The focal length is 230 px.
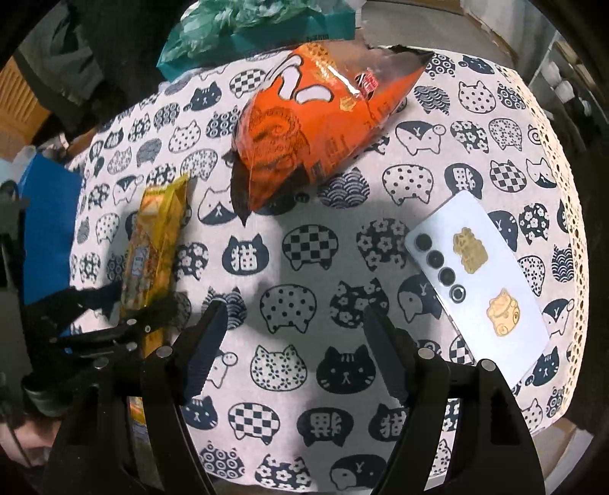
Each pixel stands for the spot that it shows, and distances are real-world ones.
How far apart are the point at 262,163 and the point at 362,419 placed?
0.575ft

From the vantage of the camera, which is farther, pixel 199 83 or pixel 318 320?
pixel 199 83

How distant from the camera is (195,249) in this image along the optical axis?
0.624 ft

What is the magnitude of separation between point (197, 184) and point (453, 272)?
8.87 inches

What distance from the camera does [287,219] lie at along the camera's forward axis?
0.18 meters

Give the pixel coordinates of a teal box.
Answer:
(297, 30)

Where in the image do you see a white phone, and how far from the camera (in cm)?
[479,281], 12.8 cm

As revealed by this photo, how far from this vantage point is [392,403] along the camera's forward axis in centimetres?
12.7

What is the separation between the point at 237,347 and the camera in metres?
0.16

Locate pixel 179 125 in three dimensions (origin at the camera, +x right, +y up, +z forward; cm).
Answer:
(-12.8, 13.5, 21.4)

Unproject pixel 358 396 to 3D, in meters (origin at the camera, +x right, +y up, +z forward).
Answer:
(0.044, -0.104, 0.135)

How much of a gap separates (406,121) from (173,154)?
9.14 inches

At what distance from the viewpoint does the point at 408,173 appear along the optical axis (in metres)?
0.16

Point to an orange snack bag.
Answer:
[315, 126]

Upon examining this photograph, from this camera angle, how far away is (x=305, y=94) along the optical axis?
0.378 feet

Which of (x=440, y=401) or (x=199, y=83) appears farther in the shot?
(x=199, y=83)

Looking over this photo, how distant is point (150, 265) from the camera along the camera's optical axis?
158 mm

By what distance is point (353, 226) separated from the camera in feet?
0.55

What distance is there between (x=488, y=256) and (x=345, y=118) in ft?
0.46

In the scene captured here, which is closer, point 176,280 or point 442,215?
point 442,215
